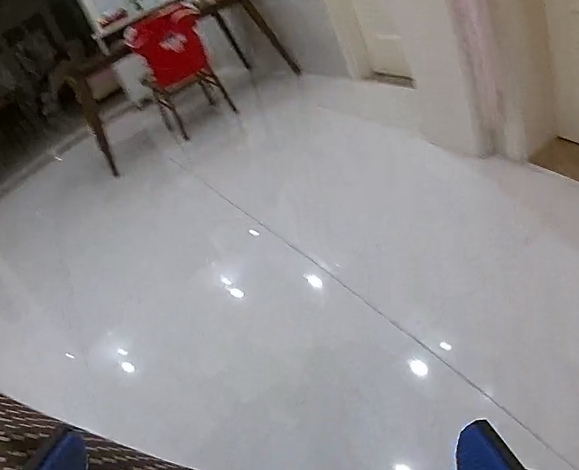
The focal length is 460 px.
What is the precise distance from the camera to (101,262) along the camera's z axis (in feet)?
6.665

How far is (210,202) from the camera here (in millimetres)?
2109

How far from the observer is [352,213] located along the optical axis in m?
1.663

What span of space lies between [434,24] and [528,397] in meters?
1.242

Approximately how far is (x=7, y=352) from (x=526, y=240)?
6.803ft

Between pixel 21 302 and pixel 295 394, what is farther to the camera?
pixel 21 302

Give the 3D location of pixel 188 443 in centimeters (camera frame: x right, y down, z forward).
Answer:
(-26.0, 53.1, 108.4)

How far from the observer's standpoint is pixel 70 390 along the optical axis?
1.391 m

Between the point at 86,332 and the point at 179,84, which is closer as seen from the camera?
the point at 86,332

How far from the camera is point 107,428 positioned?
1.206 meters

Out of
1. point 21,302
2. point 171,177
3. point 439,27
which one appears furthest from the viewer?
point 171,177

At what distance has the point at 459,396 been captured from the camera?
951 mm

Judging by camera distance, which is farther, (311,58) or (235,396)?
(311,58)

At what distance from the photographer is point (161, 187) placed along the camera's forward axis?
245.0 cm

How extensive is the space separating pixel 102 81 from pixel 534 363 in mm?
4852

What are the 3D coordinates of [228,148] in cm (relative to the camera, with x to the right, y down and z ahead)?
(-33.5, -49.3, 256.2)

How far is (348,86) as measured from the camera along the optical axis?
9.086ft

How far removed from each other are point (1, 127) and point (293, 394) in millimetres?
5151

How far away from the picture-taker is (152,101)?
4.296m

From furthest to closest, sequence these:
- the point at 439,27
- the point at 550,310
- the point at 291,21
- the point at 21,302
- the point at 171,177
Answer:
the point at 291,21 → the point at 171,177 → the point at 21,302 → the point at 439,27 → the point at 550,310

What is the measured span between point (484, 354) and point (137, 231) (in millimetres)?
1668

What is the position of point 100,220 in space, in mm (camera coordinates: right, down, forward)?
(-1045, -105, 2434)

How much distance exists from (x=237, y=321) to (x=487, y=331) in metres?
0.737
